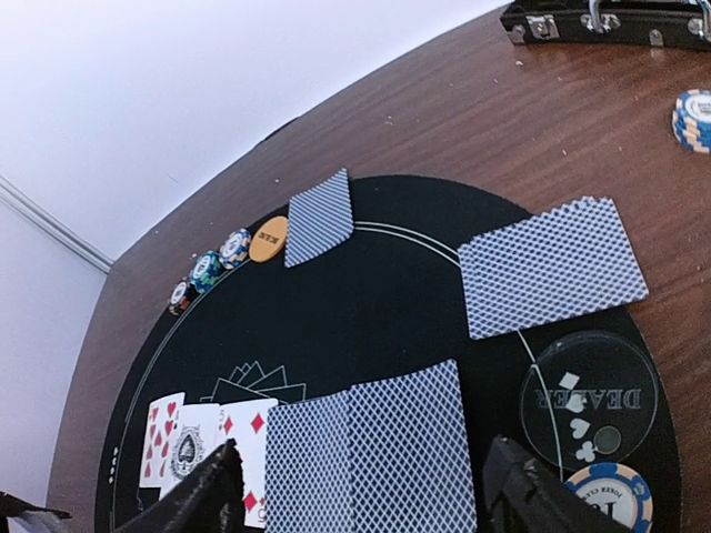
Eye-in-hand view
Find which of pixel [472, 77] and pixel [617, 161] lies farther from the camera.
The farther one is pixel [472, 77].
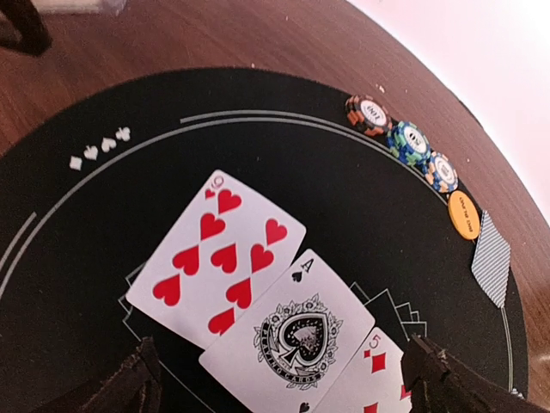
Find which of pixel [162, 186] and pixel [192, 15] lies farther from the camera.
The farther one is pixel [192, 15].
